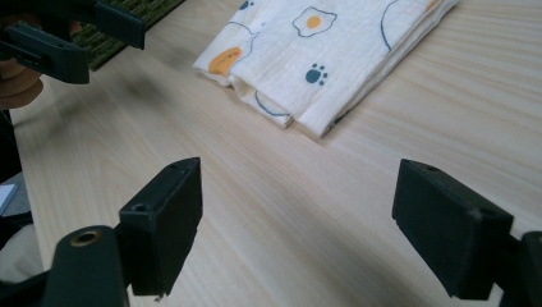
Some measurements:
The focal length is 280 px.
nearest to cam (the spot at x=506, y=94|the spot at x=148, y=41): The spot at x=506, y=94.
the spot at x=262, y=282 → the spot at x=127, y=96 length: 23cm.
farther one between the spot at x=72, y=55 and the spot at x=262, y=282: The spot at x=72, y=55.
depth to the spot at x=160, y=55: 29cm.
